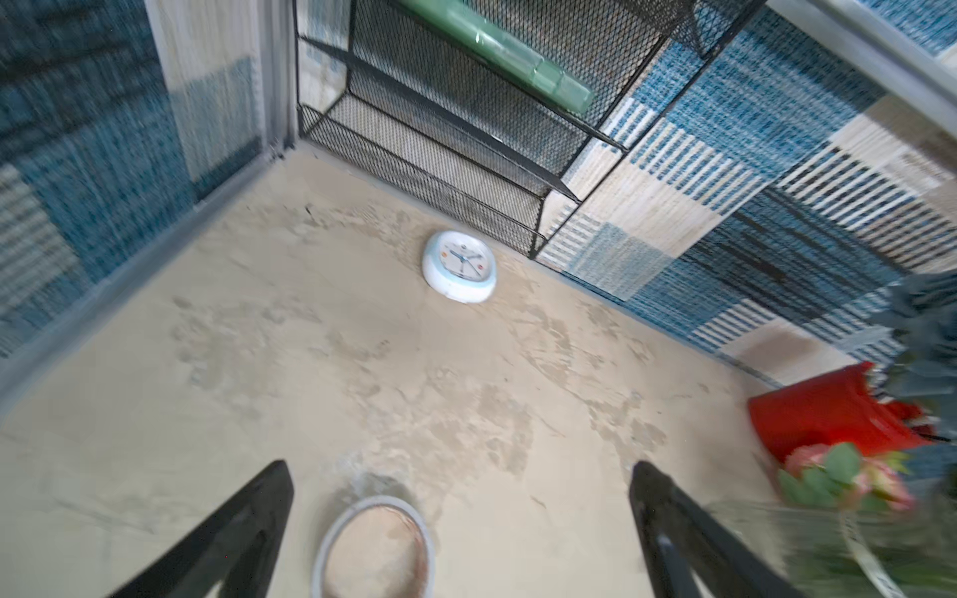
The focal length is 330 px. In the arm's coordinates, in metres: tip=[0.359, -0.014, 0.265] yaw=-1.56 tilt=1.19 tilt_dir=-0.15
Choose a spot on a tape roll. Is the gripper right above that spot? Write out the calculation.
Tape roll: pixel (372, 549)
Spot straight below the gripper: (355, 546)
Error right in the picture ≈ 0.014 m
Error up in the picture ≈ -0.001 m
Picture right, in the arm's axes = (cos(yaw), sin(yaw)) = (cos(-1.56), sin(-1.56)) = (0.011, -1.000)
Picture up, in the arm's axes = (-sin(yaw), cos(yaw)) = (1.000, 0.011)
Move = error right · picture right + error up · picture up = 0.014 · (0.011, -1.000) + (-0.001) · (1.000, 0.011) = (-0.001, -0.014) m
New position = tip + move = (0.359, -0.014) + (-0.001, -0.014) = (0.358, -0.028) m
Distance to move = √((-0.001)² + (-0.014)²) = 0.014 m
Lined up (within 0.02 m)? 0.014 < 0.02, so yes
